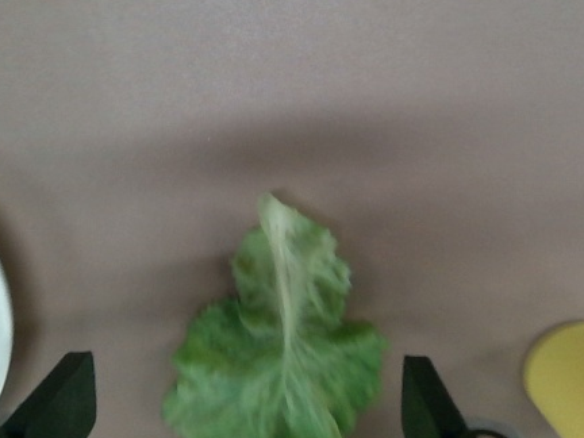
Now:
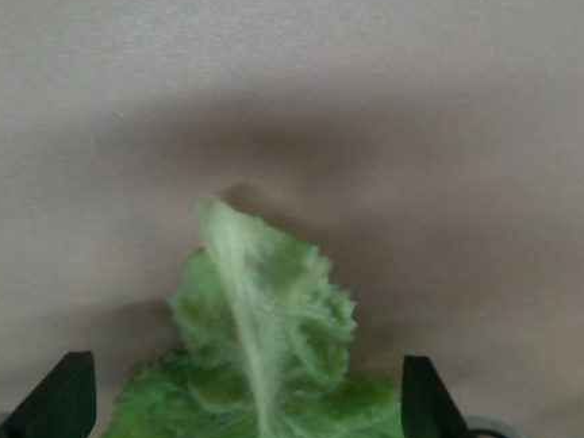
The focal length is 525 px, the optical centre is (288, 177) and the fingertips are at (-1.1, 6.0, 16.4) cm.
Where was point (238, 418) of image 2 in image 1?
[270, 340]
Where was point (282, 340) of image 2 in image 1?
[303, 290]
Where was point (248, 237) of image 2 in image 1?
[288, 220]
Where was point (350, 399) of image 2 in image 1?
[344, 333]
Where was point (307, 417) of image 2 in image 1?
[315, 341]
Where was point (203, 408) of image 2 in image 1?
[246, 333]
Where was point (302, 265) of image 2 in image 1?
[319, 241]
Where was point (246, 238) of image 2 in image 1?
[287, 221]
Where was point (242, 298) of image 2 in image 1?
[282, 259]
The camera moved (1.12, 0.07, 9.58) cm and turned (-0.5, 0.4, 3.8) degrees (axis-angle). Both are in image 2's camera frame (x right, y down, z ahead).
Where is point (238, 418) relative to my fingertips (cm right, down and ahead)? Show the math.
In image 1: (270, 340)
Lens distortion: small
Without the rotation = (270, 340) rotated by (0.5, -0.4, -3.8) degrees = (277, 336)
Parallax in y = 336 - 418 = -82 px
Pixels from centre = 336 - 177 = 159 px
Depth = (focal length × move down - pixels from centre × move ahead) / parallax = (525 × 0.07 - 159 × 9.58) / (-82) = (36.75 - 1523.22) / (-82) = -1486.47 / (-82) = 18.1 cm
Right of the camera = (x - centre x) × depth / focal length = (238 - 288) × 18.1 / 525 = -1.7 cm
Down from the camera = (y - centre y) × depth / focal length = (418 - 177) × 18.1 / 525 = 8.3 cm
From the fingertips = (right, down, depth) - fingertips = (-1.7, 8.3, 18.1) - (-1.1, 6.0, 16.4) = (-0.6, 2.3, 1.7) cm
Between the fingers? no
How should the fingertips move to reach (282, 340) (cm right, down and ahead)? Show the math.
In image 1: (303, 290)
Lens distortion: small
Without the rotation = (303, 290) rotated by (0.5, -0.4, -3.8) degrees = (307, 284)
Parallax in y = 284 - 340 = -56 px
Pixels from centre = 284 - 177 = 107 px
Depth = (focal length × move down - pixels from centre × move ahead) / parallax = (525 × 0.07 - 107 × 9.58) / (-56) = (36.75 - 1025.06) / (-56) = -988.31 / (-56) = 17.6 cm
Right of the camera = (x - centre x) × depth / focal length = (282 - 288) × 17.6 / 525 = -0.2 cm
Down from the camera = (y - centre y) × depth / focal length = (340 - 177) × 17.6 / 525 = 5.5 cm
From the fingertips = (right, down, depth) - fingertips = (-0.2, 5.5, 17.6) - (-1.1, 6.0, 16.4) = (0.9, -0.5, 1.2) cm
Between the fingers? maybe
